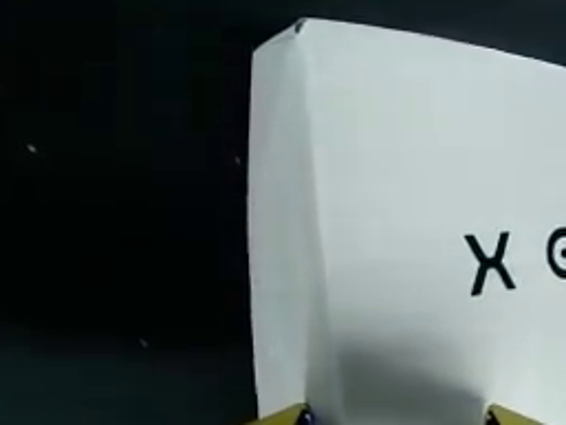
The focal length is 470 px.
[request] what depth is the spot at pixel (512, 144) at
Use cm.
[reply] Approx. 11.3 centimetres.
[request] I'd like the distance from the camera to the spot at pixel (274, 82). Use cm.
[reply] Approx. 12.3 centimetres.
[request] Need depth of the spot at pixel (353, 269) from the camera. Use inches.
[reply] Approx. 3.9 inches.
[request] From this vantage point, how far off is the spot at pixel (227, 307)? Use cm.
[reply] Approx. 16.0 centimetres.
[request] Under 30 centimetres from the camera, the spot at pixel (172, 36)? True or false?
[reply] True.
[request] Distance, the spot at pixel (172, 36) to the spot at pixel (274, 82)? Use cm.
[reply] Approx. 3.9 centimetres.
